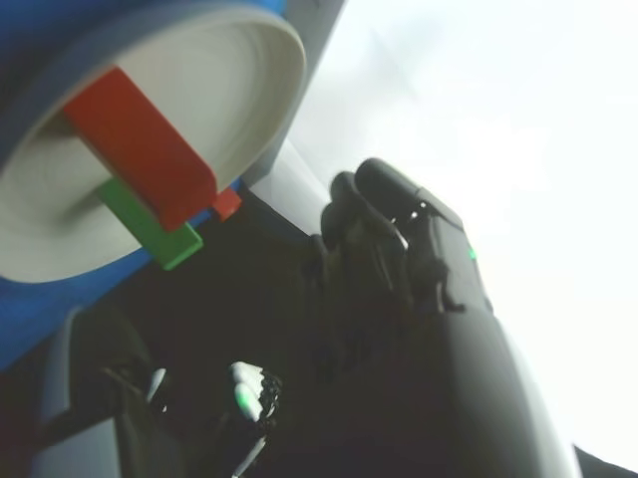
**Tell me how far into the scene the point at (1, 300) sits, measured from the camera. [inches] Number only.**
8.8

**How far is the point at (103, 134) from where the picture was taken? [inches] Number only.**
5.1

**Estimate depth: the point at (253, 108). [inches] Number only.**
9.1

**Which of the point at (258, 185) and the point at (224, 45) is at the greater distance from the camera?**
point at (258, 185)

**What's the camera depth reading for the point at (131, 100)? [inches] Number only.**
5.3

**Find the depth of the point at (173, 102). [inches] Number only.**
7.2

